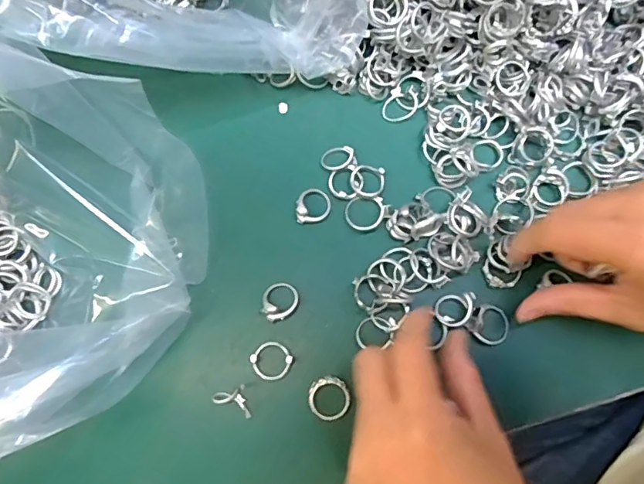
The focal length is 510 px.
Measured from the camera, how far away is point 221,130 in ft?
1.025

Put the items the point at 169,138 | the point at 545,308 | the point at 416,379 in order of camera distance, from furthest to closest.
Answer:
the point at 169,138 > the point at 545,308 > the point at 416,379

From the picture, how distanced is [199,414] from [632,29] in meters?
0.344

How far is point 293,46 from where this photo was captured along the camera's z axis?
0.288 meters

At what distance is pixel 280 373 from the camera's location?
279mm

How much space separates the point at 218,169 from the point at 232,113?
3.8cm

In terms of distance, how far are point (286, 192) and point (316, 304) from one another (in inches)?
2.75

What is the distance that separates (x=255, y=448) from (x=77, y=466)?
9.1 centimetres

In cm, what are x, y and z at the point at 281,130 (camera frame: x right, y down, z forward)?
(-2.5, -6.9, 31.5)

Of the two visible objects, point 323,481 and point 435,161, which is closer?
point 323,481

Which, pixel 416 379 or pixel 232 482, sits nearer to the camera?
pixel 416 379

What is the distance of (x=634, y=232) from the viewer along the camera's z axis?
0.692 feet

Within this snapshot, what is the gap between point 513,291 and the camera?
286mm

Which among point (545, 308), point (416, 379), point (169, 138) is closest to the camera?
point (416, 379)

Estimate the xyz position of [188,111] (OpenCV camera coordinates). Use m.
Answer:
(-0.081, -0.079, 0.309)

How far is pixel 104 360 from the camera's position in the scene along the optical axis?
25.3 cm

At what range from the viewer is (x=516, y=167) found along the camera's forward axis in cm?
30.3

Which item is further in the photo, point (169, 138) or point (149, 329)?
point (169, 138)

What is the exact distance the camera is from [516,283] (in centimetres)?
28.6

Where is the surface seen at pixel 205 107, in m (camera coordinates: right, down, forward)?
(-0.072, -0.083, 0.312)

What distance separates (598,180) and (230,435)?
0.832 feet

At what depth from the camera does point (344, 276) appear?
295 mm

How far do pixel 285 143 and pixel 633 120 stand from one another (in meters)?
0.211
